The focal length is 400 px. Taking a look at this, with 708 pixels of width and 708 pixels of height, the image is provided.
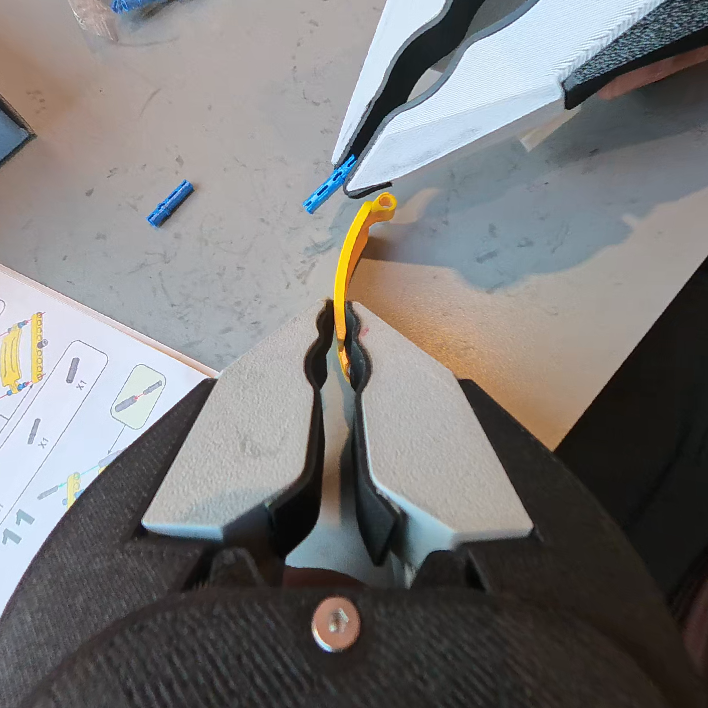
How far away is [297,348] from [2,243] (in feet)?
0.529

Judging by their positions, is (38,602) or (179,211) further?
(179,211)

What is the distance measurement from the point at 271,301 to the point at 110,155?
0.109m

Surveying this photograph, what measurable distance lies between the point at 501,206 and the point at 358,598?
15.3 cm

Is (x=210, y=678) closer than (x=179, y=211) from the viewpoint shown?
Yes

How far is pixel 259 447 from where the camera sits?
3.07 inches

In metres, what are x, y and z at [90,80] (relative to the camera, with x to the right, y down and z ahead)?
(-0.131, -0.137, 0.191)

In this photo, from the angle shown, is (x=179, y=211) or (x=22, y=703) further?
(x=179, y=211)

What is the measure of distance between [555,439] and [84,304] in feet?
0.609

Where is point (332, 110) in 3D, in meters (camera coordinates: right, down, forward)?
(-0.010, -0.110, 0.178)

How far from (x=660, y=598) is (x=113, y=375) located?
0.543ft

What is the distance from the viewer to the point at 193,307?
0.158 meters

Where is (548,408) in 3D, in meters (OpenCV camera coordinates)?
(0.067, 0.018, 0.141)

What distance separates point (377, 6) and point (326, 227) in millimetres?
124

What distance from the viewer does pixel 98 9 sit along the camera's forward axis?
19.1cm

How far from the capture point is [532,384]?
5.65 inches

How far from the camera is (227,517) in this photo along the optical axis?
0.216ft

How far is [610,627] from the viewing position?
0.181ft

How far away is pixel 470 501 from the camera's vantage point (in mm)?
70

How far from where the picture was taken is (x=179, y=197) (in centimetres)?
16.7

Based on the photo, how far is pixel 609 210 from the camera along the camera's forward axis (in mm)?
158
